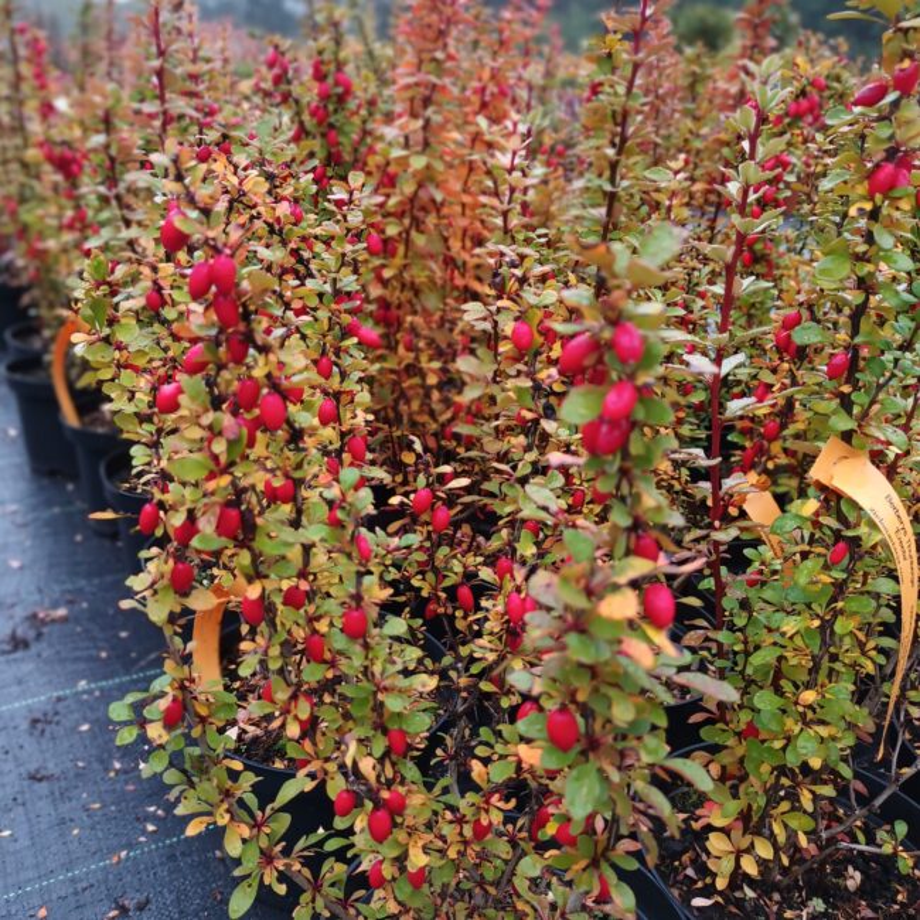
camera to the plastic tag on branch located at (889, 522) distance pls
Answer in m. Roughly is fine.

0.63

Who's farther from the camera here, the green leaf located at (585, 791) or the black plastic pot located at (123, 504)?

black plastic pot

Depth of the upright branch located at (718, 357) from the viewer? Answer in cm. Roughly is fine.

68

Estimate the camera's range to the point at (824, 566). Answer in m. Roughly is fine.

0.68

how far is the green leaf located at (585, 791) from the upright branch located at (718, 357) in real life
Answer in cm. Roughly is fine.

25

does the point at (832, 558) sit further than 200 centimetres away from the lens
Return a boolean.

False

